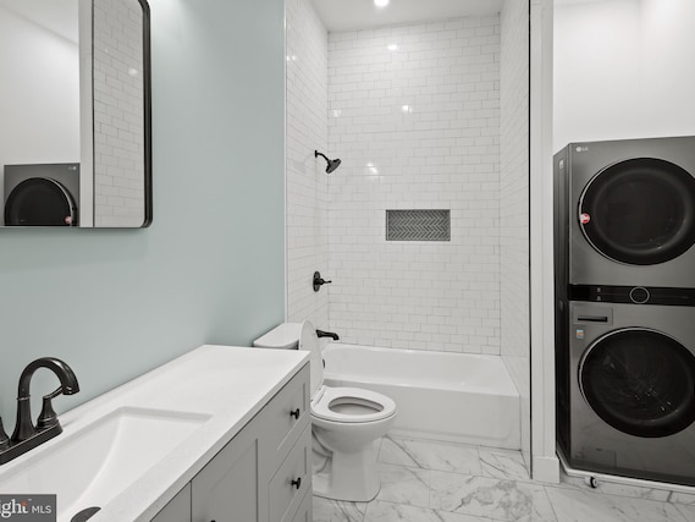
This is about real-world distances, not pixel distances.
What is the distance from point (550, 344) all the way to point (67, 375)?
214 cm

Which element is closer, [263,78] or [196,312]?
[196,312]

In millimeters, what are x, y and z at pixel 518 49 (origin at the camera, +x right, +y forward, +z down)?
(1063, 2427, -1311)

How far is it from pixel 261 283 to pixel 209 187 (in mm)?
672

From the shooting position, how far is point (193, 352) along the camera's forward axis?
5.17 ft

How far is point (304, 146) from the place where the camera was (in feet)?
9.52

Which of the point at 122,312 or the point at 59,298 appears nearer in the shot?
the point at 59,298

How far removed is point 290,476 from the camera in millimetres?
1367

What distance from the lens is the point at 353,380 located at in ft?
9.03

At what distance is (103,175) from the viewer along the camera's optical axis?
121 cm

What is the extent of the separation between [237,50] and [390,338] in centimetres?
242

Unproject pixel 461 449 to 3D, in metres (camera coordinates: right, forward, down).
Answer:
(0.74, 2.55, 1.22)

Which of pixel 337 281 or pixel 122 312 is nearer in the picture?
pixel 122 312

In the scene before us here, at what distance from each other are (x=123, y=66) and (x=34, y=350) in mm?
863

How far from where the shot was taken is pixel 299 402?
1.46 m

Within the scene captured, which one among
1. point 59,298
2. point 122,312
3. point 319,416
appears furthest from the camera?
point 319,416

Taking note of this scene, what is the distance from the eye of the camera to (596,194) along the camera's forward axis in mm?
2101

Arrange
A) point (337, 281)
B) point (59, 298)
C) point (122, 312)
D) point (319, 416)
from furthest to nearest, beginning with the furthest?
1. point (337, 281)
2. point (319, 416)
3. point (122, 312)
4. point (59, 298)

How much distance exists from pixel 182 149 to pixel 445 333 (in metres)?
2.50

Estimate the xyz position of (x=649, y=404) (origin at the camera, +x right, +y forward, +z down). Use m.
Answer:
(1.63, 2.08, 0.77)

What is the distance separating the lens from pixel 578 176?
2143 mm

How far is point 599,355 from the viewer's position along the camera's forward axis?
214cm

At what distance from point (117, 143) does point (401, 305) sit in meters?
2.55
